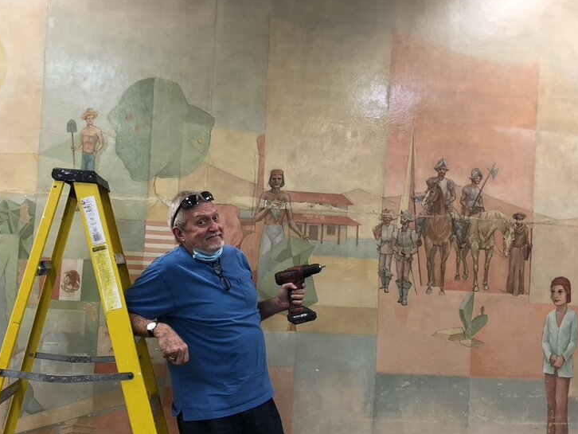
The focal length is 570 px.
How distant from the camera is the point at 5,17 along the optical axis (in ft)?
8.82

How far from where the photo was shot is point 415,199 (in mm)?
2864

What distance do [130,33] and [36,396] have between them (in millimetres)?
1746

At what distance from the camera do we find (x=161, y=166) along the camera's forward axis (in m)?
2.71

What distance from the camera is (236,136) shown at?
2769 millimetres

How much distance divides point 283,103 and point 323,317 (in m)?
1.06

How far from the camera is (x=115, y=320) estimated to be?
2.09 meters

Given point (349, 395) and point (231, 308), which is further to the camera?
point (349, 395)

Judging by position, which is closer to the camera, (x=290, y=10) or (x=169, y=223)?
(x=169, y=223)

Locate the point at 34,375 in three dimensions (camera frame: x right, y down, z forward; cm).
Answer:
(-92, 57, 204)

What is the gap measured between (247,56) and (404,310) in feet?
4.78

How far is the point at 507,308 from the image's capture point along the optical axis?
2893 mm

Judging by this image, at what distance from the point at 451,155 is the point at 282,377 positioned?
138 centimetres

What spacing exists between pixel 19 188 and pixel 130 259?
60cm

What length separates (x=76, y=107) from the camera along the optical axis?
2.70 metres

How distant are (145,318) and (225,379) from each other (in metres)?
0.39

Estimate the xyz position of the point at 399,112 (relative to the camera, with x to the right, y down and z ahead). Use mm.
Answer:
(550, -519, 2886)

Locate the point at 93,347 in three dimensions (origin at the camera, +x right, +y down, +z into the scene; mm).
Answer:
(-908, 607, 2635)

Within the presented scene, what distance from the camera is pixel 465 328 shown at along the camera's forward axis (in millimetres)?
2858

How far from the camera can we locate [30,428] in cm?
258

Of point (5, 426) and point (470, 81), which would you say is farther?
point (470, 81)
